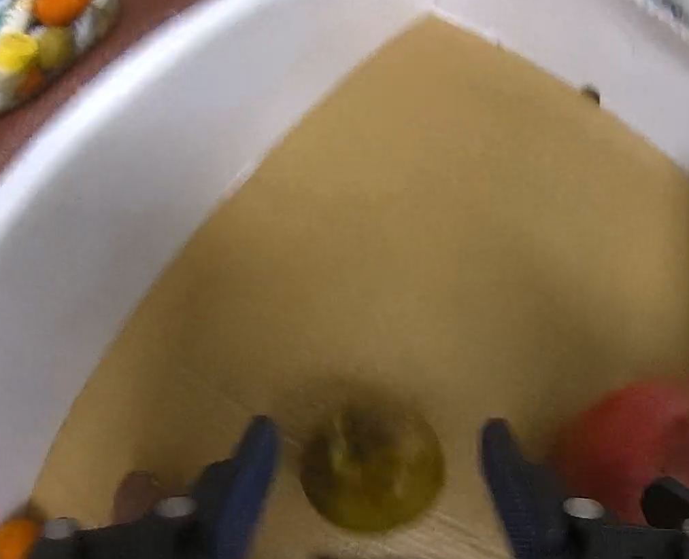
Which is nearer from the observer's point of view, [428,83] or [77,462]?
[77,462]

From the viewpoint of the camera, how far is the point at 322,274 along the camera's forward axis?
0.614 feet

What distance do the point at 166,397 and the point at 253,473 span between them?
0.092 m

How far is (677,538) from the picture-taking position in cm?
5.4

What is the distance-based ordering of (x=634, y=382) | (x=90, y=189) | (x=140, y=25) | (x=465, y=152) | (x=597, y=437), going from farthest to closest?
(x=140, y=25) > (x=465, y=152) > (x=634, y=382) > (x=597, y=437) > (x=90, y=189)

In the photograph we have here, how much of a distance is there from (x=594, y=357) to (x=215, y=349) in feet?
0.598

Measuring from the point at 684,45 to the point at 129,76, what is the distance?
12.90 inches

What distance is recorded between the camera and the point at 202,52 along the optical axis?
12.2 cm

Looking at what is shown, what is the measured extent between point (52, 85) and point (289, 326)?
0.411 meters

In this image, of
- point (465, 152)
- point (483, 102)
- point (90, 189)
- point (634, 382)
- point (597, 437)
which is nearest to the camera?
point (90, 189)

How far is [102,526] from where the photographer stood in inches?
5.20

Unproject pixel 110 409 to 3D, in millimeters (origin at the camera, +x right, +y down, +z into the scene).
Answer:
(-101, 52, 153)

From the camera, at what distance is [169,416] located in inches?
6.12

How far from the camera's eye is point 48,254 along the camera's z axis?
0.347ft

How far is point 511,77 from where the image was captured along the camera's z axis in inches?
10.40

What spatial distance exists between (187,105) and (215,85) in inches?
0.59

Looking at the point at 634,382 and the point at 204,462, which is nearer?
the point at 204,462

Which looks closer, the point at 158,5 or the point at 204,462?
the point at 204,462

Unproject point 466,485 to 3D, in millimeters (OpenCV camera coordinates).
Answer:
(51, 86, 155)

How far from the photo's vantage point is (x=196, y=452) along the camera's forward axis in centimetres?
15.1

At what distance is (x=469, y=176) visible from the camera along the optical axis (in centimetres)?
22.0

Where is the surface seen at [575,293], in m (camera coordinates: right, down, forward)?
(0.122, 0.005, 0.198)

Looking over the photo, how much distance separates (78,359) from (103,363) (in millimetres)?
18
